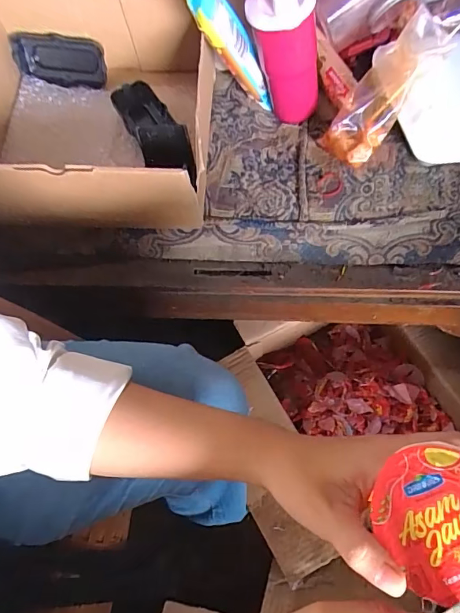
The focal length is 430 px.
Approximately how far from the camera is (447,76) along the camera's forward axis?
484 mm

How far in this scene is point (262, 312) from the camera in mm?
585

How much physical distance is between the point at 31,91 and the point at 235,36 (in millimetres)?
275

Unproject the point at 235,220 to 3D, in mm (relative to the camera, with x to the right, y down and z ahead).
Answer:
(12, -95, 523)

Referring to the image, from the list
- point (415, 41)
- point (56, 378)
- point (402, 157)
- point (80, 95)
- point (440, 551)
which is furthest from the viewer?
point (80, 95)

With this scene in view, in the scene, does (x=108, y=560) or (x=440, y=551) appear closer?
(x=440, y=551)

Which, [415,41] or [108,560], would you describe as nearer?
[108,560]

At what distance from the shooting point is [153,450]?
27.1 cm

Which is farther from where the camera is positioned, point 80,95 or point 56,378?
point 80,95

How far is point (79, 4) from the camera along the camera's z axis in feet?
1.874

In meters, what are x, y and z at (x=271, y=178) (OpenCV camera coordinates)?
(0.056, -0.151, 0.551)

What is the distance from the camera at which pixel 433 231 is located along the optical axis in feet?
1.640

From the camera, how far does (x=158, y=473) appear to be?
0.916 feet

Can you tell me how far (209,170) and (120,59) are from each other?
0.680 ft

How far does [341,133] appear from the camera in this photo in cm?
52.9

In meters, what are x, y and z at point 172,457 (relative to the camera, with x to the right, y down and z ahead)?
(-0.035, 0.100, 0.267)

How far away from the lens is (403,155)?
1.821 ft

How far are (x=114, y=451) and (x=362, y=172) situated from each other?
0.431 meters

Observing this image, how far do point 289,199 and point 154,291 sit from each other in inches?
7.98

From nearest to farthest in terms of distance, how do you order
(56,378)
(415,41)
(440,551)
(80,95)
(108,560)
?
(440,551), (56,378), (108,560), (415,41), (80,95)

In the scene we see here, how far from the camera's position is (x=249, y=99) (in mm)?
603

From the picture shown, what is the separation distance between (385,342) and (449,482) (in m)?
0.569
